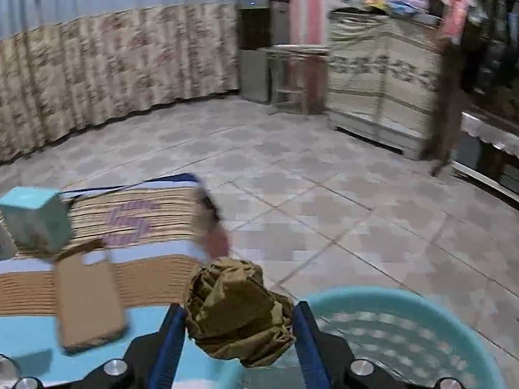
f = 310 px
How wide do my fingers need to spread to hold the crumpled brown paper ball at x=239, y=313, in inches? 1.8 inches
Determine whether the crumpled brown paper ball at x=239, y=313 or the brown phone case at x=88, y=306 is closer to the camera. the crumpled brown paper ball
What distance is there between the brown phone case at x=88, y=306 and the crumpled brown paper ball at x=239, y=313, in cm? 22.8 centimetres
